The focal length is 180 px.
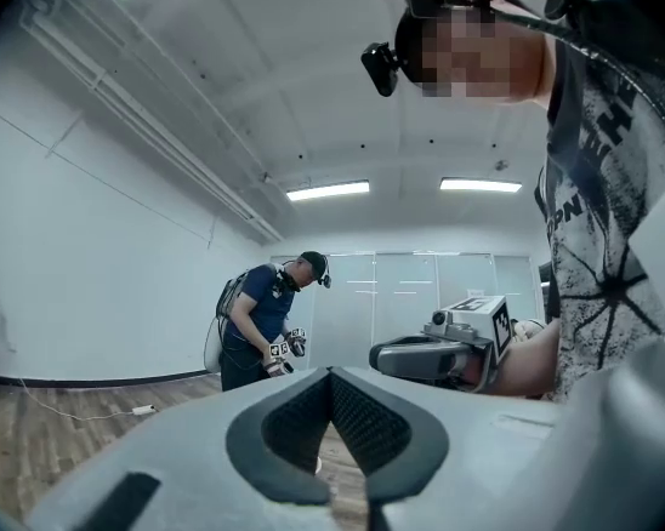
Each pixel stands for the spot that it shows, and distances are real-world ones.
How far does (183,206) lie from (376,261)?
3373mm

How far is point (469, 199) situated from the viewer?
3154 millimetres

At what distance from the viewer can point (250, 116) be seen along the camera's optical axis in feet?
7.255

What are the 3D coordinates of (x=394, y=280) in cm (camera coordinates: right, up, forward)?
(109.7, -25.7, 313.0)

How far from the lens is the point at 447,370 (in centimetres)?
13.4

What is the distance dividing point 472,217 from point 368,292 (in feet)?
8.577

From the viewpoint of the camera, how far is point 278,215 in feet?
13.708

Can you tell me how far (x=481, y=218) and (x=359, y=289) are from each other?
2850 millimetres

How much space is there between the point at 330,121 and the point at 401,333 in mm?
3455

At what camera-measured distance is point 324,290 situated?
11.067 ft

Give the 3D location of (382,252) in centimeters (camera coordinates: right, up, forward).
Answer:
(93.6, 24.3, 336.8)

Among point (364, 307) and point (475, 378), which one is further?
point (364, 307)

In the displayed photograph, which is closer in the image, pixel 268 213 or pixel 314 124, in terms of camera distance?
pixel 314 124

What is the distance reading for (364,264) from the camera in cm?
337.0

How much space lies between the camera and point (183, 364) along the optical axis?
2031 mm

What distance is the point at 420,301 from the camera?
2.899m

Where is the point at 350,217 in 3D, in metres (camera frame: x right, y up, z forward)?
(0.372, 1.011, 3.817)

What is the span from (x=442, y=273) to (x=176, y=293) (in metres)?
4.288

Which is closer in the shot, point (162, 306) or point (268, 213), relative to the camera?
point (162, 306)

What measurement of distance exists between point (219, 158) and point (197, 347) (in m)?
3.145

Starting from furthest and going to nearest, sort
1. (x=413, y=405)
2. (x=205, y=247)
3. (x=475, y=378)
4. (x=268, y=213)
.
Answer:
(x=268, y=213), (x=205, y=247), (x=475, y=378), (x=413, y=405)

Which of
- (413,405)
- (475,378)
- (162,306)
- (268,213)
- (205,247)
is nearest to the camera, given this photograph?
(413,405)

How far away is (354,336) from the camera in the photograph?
2.944m
